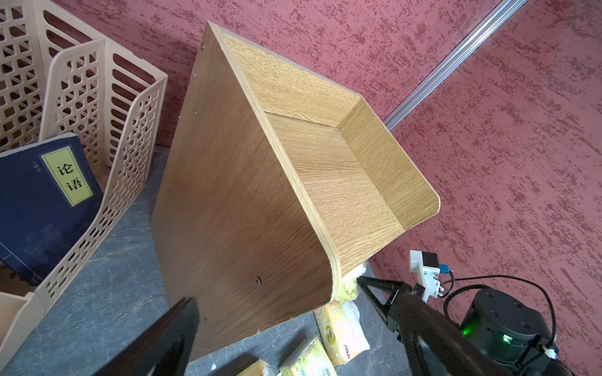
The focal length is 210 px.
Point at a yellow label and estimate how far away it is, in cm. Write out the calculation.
Pixel: (59, 159)
Edge pixels: (55, 150), (82, 201)
Span in the image = sqrt((82 - 55)^2 + (201 - 150)^2) = 58 px
True span: about 8.6 cm
Depth = focal length * true span / span in the image = 210 * 8.6 / 58 = 31.1 cm
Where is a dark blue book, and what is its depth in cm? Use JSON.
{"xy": [51, 193], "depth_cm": 29.7}
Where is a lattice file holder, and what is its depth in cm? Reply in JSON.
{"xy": [76, 85], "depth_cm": 28.3}
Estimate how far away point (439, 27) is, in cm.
58.4
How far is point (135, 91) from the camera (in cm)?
33.4
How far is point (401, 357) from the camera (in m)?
0.650
